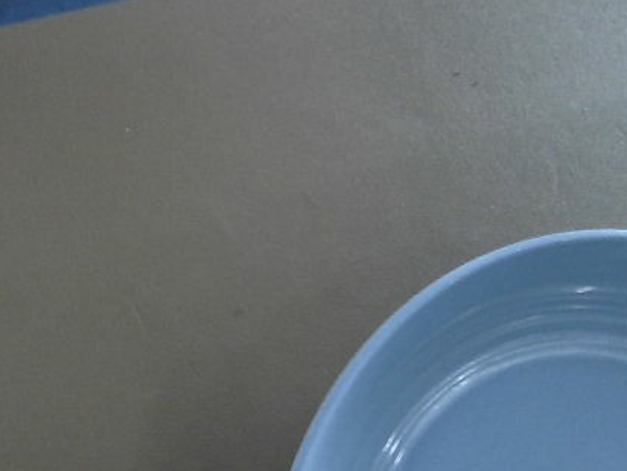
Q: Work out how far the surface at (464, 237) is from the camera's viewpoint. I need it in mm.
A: That's 213 millimeters.
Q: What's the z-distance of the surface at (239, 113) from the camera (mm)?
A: 210 millimeters.
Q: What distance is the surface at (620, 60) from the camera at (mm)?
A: About 250 millimeters.
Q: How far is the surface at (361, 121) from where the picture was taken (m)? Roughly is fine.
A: That's 0.22 meters.
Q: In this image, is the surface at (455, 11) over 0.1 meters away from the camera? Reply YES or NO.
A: YES
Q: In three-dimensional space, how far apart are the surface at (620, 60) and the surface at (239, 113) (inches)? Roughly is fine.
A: About 5 inches apart.
